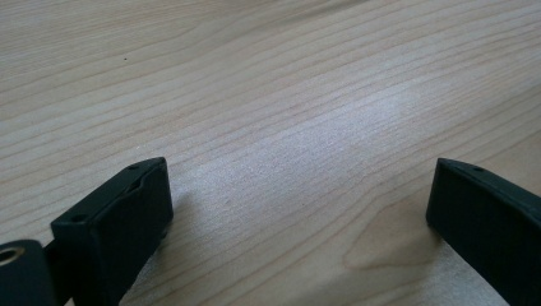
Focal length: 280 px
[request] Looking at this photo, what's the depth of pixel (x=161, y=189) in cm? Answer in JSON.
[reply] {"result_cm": 8.1}
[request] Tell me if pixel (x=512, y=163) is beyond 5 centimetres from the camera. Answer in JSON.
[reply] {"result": true}
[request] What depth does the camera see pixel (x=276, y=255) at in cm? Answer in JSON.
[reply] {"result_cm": 9.4}
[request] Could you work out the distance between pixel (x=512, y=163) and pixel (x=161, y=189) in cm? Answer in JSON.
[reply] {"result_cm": 13.0}
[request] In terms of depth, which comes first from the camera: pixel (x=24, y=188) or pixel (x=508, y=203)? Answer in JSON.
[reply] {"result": "pixel (x=508, y=203)"}
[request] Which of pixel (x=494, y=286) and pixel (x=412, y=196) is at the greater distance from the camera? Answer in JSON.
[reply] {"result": "pixel (x=412, y=196)"}
